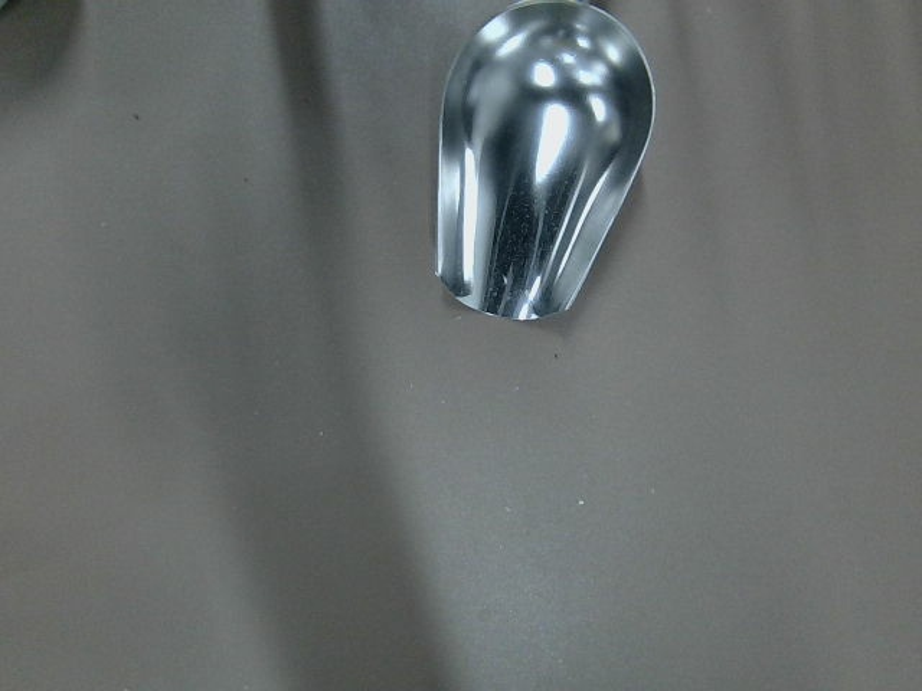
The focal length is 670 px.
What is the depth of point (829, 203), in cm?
34.4
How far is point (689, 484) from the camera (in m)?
0.353
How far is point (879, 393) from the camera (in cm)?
35.0
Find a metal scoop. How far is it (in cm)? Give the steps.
Position in the image: (549, 92)
Edges: (442, 134), (632, 182)
Apparent size = sqrt((632 - 442)**2 + (182 - 134)**2) = 196 px
Actual size ~ 9.4 cm
Distance = focal length * actual size / apparent size = 670 * 9.4 / 196 = 32.1 cm
